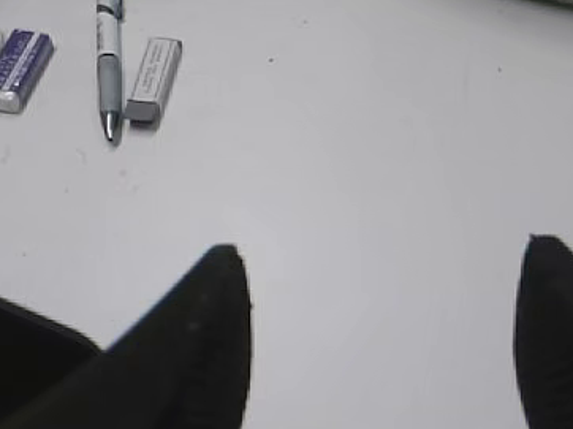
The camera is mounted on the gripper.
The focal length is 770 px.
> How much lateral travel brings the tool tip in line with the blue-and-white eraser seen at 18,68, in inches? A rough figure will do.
7 to the left
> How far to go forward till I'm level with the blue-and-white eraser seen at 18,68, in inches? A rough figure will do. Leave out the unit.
11
